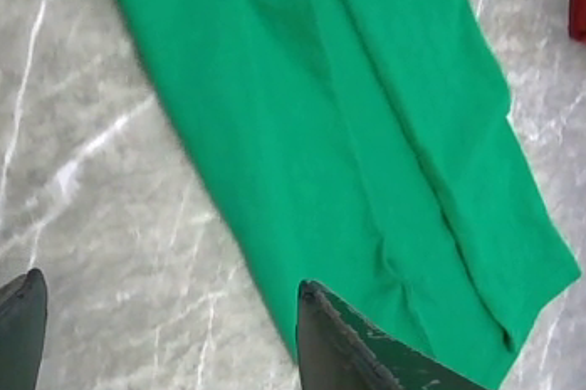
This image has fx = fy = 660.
how far left-right is the green cloth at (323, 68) relative to the hand
I need it in cm. Tell me briefly.
Close to 7.4 centimetres right.
The green cloth: still ahead of the fingertips after they advance 10 centimetres in the direction they face? Return a boolean.
true
